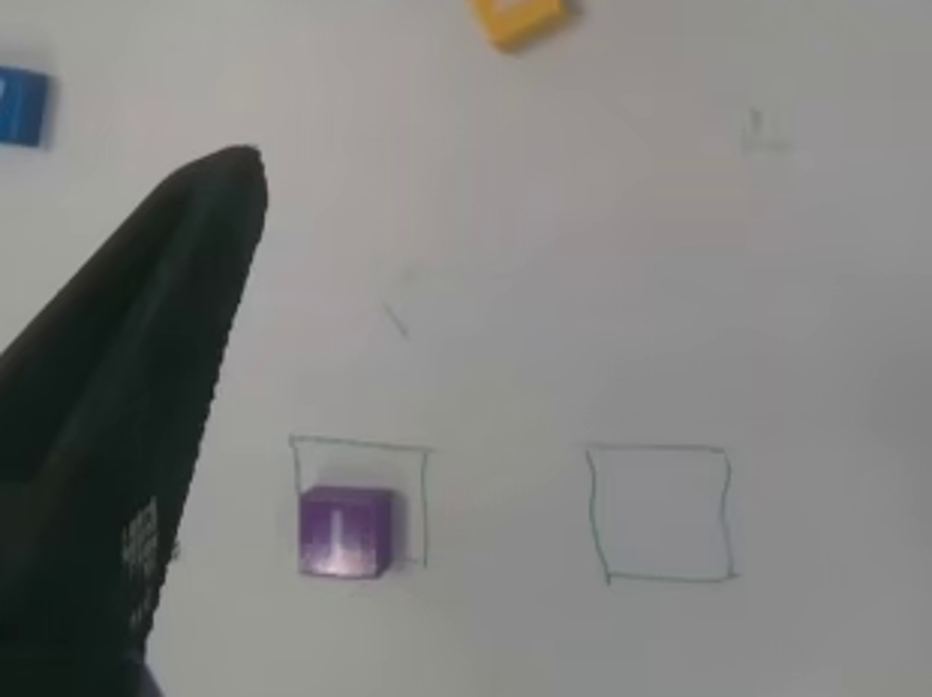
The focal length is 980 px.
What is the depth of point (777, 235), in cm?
33.9
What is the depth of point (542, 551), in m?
0.35
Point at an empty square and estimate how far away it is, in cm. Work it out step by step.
Pixel: (662, 515)
Endpoints: (590, 513), (726, 513)
Span in the image = 726 − 590 = 136 px
True span ≈ 4.8 cm
Depth = focal length × true span / span in the image = 980 × 4.8 / 136 = 34.6 cm
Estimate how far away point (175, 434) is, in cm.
9.7
